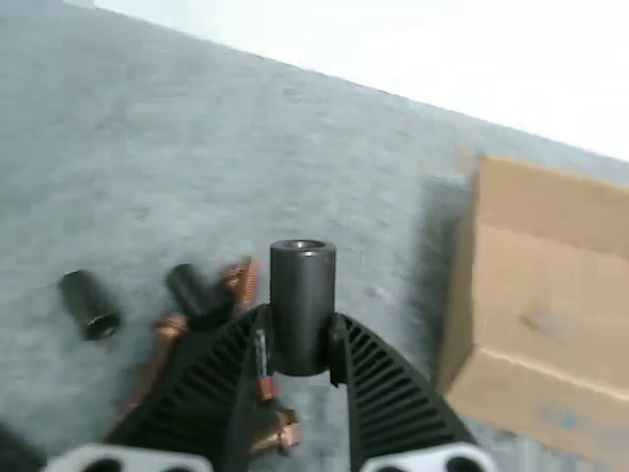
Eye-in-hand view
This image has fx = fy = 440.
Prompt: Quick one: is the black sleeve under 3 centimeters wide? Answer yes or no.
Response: Yes.

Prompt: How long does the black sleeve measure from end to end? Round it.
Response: In the real world, the longest dimension of the black sleeve is about 4 centimeters.

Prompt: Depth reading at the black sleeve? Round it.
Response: The z-distance from the camera to the black sleeve is 12 centimeters.

